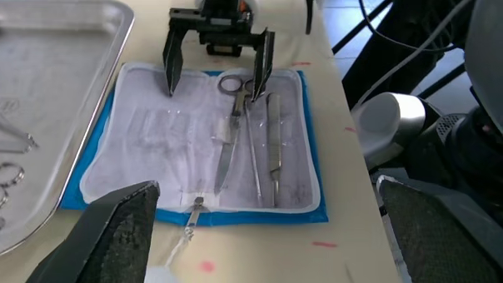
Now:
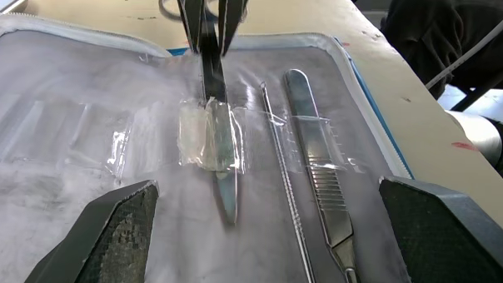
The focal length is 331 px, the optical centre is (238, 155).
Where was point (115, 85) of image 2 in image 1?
[184, 97]
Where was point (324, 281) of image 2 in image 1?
[268, 184]
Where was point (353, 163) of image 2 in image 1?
[290, 142]
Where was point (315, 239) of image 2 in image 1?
[268, 170]
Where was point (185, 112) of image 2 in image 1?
[218, 114]
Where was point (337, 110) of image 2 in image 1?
[290, 116]
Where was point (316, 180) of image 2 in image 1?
[272, 148]
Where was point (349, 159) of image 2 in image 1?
[288, 140]
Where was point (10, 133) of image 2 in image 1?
[142, 122]
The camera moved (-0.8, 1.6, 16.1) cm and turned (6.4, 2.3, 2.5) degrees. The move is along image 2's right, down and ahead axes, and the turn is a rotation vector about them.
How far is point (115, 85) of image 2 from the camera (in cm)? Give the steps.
Match in image 1: (184, 97)
Lens distortion: small
Without the rotation = (184, 97) rotated by (-6.4, -2.3, -2.5) degrees = (169, 137)
Shift in x = 169 - 115 = 54 px
Pixels from centre = 169 - 238 = -69 px
Depth = (focal length * move right - pixels from centre * move ahead) / shift = (331 * (-0.8) - (-69) * 16.1) / 54 = (-264.8 - (-1110.9)) / 54 = 846.1 / 54 = 15.7 cm
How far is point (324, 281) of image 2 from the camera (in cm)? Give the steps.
Match in image 1: (268, 184)
Lens distortion: small
Without the rotation = (268, 184) rotated by (-6.4, -2.3, -2.5) degrees = (257, 221)
Shift in x = 257 - 324 = -67 px
Pixels from centre = 257 - 238 = 19 px
Depth = (focal length * move right - pixels from centre * move ahead) / shift = (331 * (-0.8) - 19 * 16.1) / (-67) = (-264.8 - 305.9) / (-67) = -570.7 / (-67) = 8.5 cm
